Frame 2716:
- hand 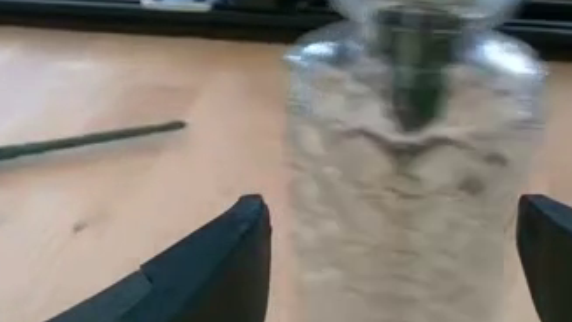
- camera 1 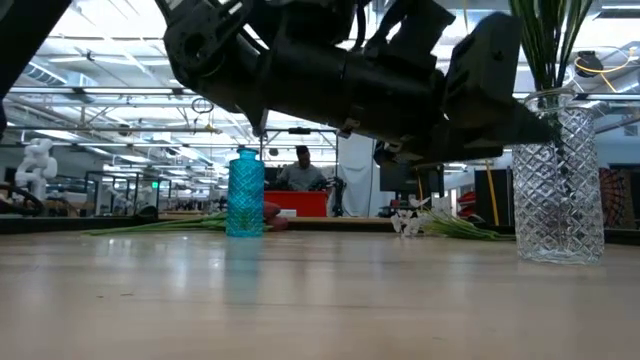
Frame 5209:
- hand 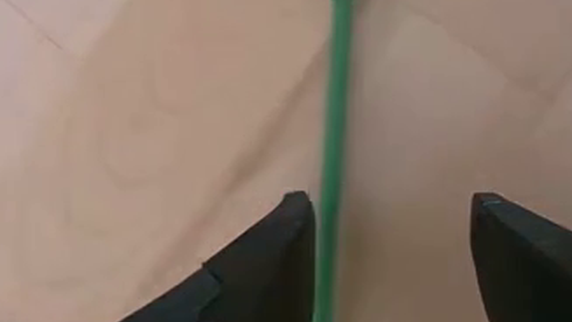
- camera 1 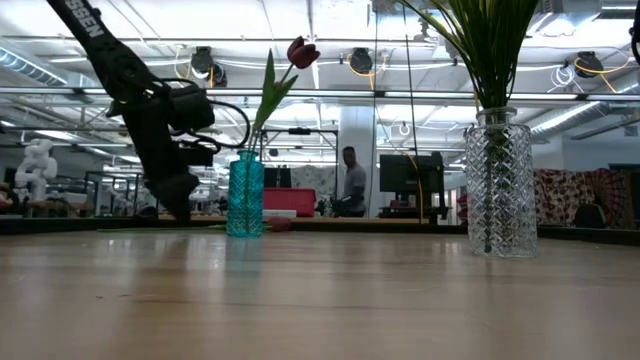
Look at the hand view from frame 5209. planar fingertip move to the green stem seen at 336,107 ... left 1.1 centimetres, up 1.7 centimetres
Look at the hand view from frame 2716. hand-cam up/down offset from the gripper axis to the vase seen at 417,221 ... up 0.2 centimetres
